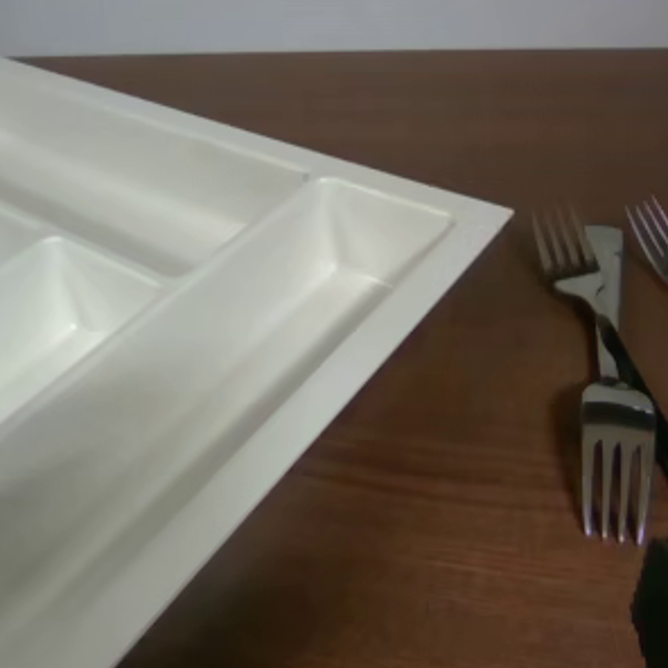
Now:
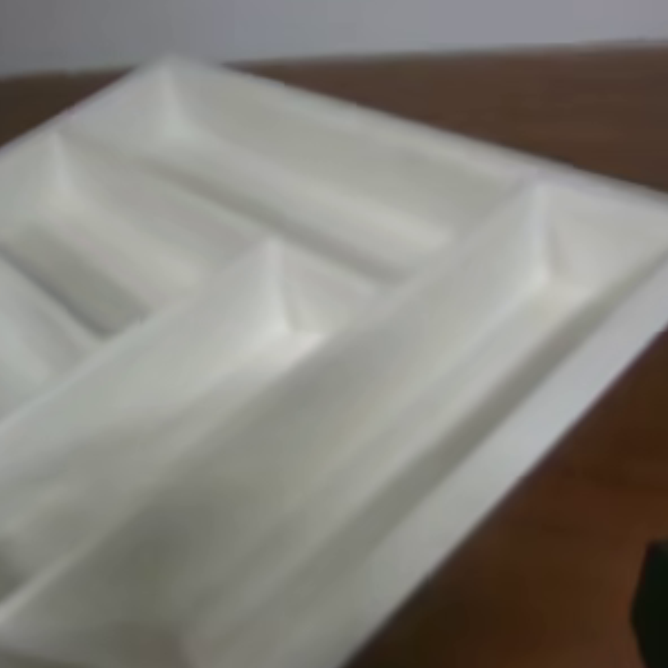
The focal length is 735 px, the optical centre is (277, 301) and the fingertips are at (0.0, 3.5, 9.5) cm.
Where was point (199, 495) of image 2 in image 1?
out of view
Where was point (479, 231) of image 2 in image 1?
[264, 223]
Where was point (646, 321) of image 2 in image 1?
[416, 305]
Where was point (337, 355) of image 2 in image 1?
[116, 352]
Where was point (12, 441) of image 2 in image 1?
out of view
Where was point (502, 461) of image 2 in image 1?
[274, 447]
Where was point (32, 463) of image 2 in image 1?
out of view
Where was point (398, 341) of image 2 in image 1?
[184, 335]
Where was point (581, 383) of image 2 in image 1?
[353, 364]
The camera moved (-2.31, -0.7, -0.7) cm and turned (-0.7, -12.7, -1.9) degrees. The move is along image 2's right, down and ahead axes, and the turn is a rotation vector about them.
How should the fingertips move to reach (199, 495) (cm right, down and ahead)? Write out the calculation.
Match in image 1: out of view, so can't triangulate
Depth ≈ 28.0 cm
Right of the camera = (x - centre x) * depth / focal length = (199 - 277) * 28.0 / 735 = -3.0 cm
Down from the camera = (y - centre y) * depth / focal length = (495 - 301) * 28.0 / 735 = 7.4 cm
Offset = (right, down, depth) - fingertips = (-3.0, 7.4, 28.0) - (0.0, 3.5, 9.5) = (-3.0, 3.9, 18.5) cm
Is that point where the fingertips would close? no
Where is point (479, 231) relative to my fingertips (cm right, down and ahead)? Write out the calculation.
Match in image 1: (264, 223)
Lens distortion: small
With the camera's turn undone = (264, 223) rotated by (0.7, 12.7, 1.9) degrees = (432, 214)
Parallax in x = 432 - 479 = -47 px
Pixels from centre = 432 - 277 = 155 px
Depth = (focal length * move right - pixels from centre * move ahead) / parallax = (735 * (-2.31) - 155 * (-0.7)) / (-47) = (-1697.85 - (-108.5)) / (-47) = -1589.35 / (-47) = 33.8 cm
Right of the camera = (x - centre x) * depth / focal length = (479 - 277) * 33.8 / 735 = 9.3 cm
Down from the camera = (y - centre y) * depth / focal length = (231 - 301) * 33.8 / 735 = -3.2 cm
Offset = (right, down, depth) - fingertips = (9.3, -3.2, 33.8) - (0.0, 3.5, 9.5) = (9.3, -6.7, 24.3) cm
Is that point where the fingertips would close? no
